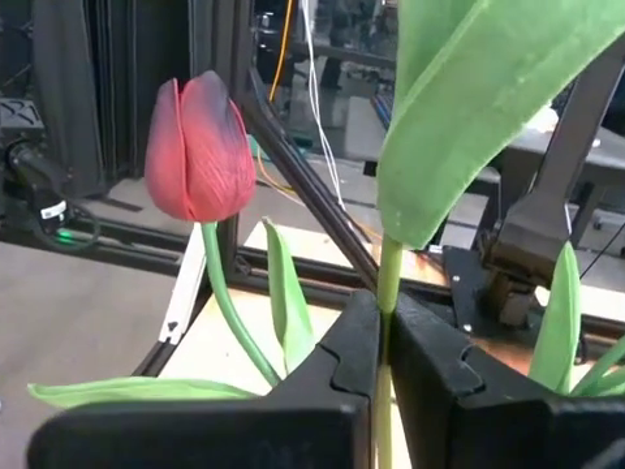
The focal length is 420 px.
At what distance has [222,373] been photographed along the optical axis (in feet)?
1.360

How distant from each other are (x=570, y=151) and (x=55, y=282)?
187.4 centimetres

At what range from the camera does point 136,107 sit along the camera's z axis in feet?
7.971

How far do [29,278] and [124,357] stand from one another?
62.0cm

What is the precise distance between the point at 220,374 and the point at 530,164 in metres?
0.765

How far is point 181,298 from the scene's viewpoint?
0.457 meters

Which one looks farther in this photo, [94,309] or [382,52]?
[382,52]

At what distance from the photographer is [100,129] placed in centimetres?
233.1

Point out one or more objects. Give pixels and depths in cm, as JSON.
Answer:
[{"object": "green flower stem", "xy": [387, 312], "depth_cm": 9.3}]

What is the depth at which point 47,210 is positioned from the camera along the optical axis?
0.548 meters

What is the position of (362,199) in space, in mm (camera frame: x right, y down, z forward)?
(340, -229, 2787)

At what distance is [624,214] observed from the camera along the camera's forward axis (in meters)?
2.992

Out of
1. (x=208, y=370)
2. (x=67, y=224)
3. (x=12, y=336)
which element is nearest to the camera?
(x=208, y=370)

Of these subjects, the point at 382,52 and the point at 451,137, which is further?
the point at 382,52

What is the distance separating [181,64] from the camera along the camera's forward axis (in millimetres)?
2535

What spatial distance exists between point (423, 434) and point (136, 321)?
67.08 inches

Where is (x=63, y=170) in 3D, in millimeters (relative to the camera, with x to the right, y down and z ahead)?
(-299, -78, 530)

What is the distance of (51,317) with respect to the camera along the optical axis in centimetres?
158.6
